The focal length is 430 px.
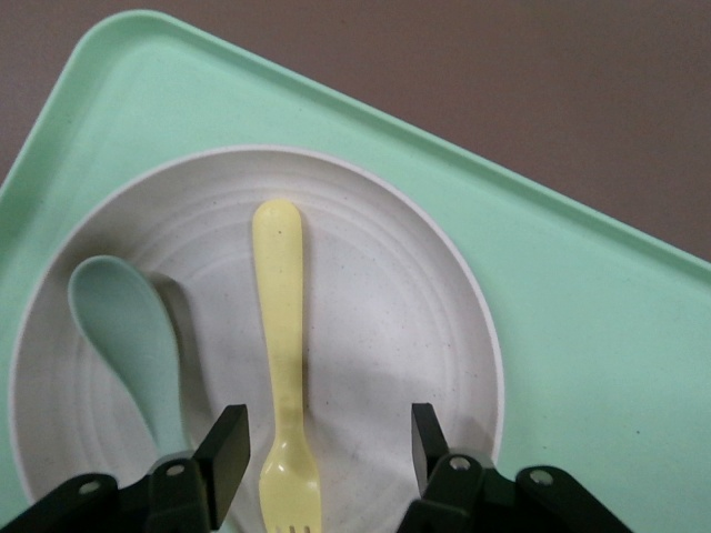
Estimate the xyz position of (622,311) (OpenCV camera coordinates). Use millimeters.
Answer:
(118, 19, 191)

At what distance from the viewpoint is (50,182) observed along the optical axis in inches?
8.02

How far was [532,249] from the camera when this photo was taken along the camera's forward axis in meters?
0.195

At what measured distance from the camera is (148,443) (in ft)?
0.613

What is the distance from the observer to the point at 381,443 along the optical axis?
0.188m

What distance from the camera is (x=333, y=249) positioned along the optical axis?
0.633 feet

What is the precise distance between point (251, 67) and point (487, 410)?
0.184m

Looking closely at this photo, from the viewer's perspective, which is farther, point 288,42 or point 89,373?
point 288,42

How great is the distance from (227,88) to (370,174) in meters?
0.091

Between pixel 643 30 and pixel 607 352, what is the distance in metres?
0.153

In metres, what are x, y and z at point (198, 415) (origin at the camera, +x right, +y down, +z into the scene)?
(-0.071, 0.065, 0.190)

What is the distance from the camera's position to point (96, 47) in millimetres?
202

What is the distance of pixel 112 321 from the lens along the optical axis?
18.0cm

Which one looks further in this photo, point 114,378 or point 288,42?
point 288,42

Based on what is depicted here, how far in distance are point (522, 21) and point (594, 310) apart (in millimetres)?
141

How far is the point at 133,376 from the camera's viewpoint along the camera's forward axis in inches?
7.01

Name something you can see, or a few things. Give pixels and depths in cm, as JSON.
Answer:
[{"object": "spoon", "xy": [129, 333], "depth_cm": 17.9}, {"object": "tray", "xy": [579, 333], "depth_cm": 19.1}, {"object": "fork", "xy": [282, 333], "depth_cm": 18.7}, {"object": "plate", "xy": [390, 310], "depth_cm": 19.1}]
